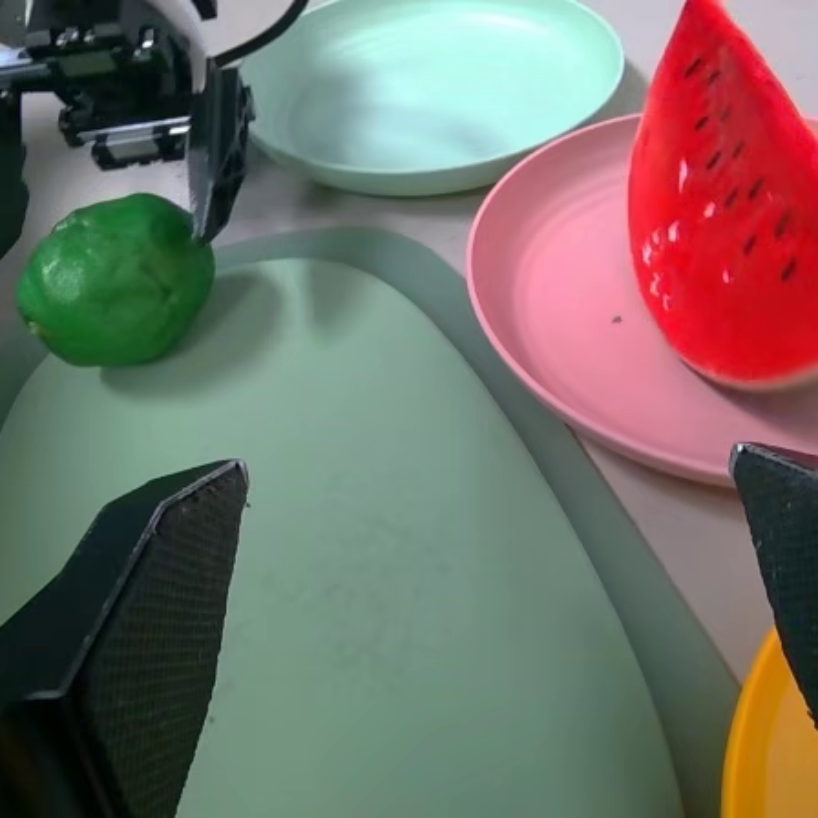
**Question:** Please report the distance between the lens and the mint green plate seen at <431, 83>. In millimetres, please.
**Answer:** Roughly 382 millimetres from the viewpoint.

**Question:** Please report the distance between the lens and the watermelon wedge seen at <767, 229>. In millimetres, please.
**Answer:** Roughly 206 millimetres from the viewpoint.

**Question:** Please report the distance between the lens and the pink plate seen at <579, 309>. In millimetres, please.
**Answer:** Roughly 268 millimetres from the viewpoint.

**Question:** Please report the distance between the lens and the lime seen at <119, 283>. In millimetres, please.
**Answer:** Roughly 245 millimetres from the viewpoint.

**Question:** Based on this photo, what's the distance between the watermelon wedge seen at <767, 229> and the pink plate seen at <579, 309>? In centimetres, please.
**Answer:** Close to 7.5 centimetres.

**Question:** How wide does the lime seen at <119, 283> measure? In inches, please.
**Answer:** 2.7 inches or so.

